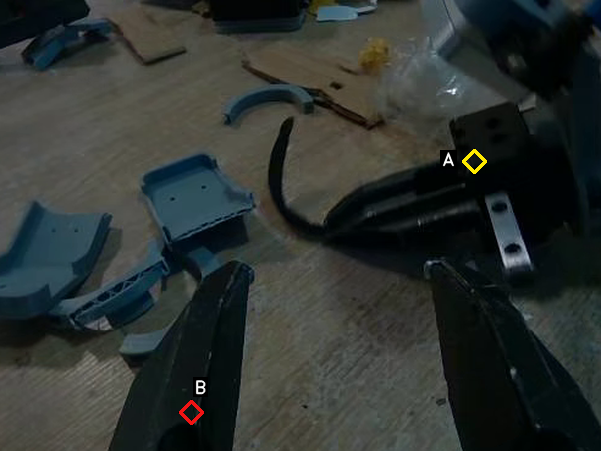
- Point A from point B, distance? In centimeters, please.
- 17.2 cm
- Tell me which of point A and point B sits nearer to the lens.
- point B
